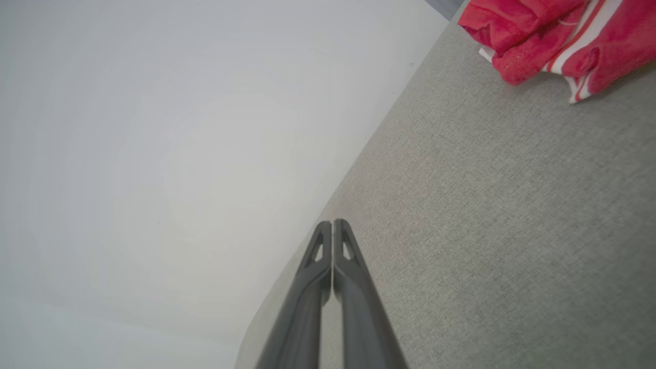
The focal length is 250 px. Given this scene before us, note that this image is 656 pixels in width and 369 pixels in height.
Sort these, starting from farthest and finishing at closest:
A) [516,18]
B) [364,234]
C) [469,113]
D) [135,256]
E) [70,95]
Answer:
[135,256] → [70,95] → [364,234] → [469,113] → [516,18]

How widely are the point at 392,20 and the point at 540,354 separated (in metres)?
0.570

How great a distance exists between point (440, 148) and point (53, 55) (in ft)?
2.353

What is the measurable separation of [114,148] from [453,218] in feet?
2.349

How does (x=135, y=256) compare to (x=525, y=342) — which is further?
(x=135, y=256)

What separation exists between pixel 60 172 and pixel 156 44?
0.411 m

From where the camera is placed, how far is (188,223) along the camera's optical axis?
70.3 cm

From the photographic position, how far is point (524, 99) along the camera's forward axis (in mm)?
187

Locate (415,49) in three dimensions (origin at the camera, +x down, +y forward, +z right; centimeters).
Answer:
(-28.1, 53.7, 18.6)

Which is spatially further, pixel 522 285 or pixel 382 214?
pixel 382 214

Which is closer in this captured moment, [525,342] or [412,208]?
[525,342]

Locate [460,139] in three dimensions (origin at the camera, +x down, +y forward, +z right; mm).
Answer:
(-38, 226, 118)

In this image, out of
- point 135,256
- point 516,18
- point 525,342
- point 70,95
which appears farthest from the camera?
point 135,256

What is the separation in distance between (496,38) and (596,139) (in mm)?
93

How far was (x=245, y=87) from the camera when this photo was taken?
1.804ft

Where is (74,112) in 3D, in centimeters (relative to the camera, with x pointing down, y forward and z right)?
(-15.1, 52.9, -55.0)

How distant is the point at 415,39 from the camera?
1.732ft

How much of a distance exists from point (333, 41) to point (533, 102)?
1.447 ft

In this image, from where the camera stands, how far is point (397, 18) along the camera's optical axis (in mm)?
511

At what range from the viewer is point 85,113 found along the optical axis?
533mm

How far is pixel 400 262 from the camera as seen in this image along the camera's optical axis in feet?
0.749

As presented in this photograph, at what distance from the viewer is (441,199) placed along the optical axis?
21.7 centimetres

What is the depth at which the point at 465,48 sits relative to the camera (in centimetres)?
28.7
